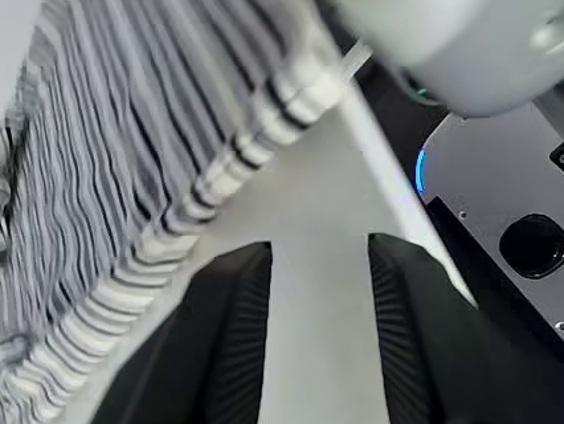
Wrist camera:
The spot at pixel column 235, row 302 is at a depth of 2.7in.
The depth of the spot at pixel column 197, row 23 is 6.4in.
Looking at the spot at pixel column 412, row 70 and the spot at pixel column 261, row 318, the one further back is the spot at pixel column 412, row 70.
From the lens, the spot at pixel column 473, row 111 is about 5.2in away.
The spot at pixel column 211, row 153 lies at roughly 5.4in from the camera.
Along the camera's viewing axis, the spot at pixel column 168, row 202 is 6.0in out.
